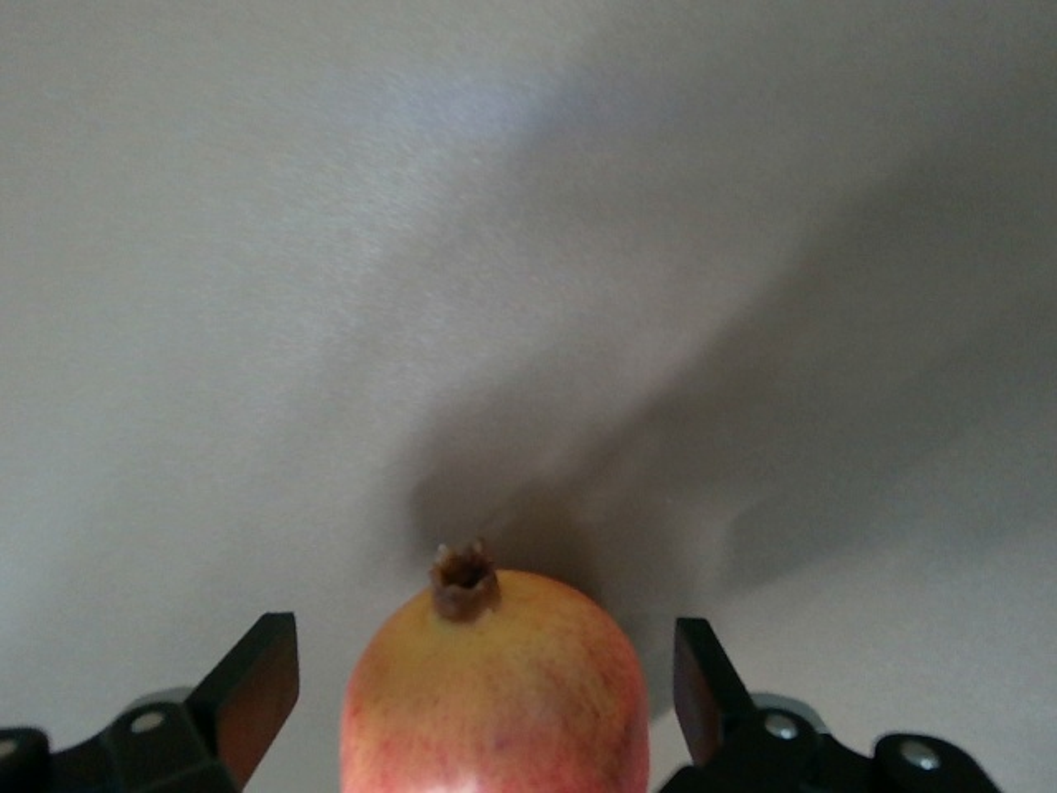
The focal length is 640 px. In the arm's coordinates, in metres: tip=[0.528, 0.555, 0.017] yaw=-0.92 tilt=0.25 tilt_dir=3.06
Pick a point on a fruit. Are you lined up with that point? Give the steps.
Fruit: pixel (501, 684)
Where the gripper would land: (490, 631)
Offset right in the image ≈ 0.009 m
Offset up in the image ≈ 0.012 m (as if seen from straight overhead; perspective puts the point's pixel below the landing spot)
Image right, in the arm's axes = (cos(yaw), sin(yaw)) = (cos(-0.92), sin(-0.92)) = (0.606, -0.796)
Image up, in the arm's axes = (-sin(yaw), cos(yaw)) = (0.796, 0.606)
Move = offset right · image right + offset up · image up = 0.009 · (0.606, -0.796) + 0.012 · (0.796, 0.606) = (0.015, 0.000) m
New position = tip + move = (0.528, 0.555) + (0.015, 0.000) = (0.543, 0.555) m
Distance to move = √(0.015² + 0.000²) = 0.015 m
Lined up (within 0.02 m)? 0.015 < 0.02, so yes
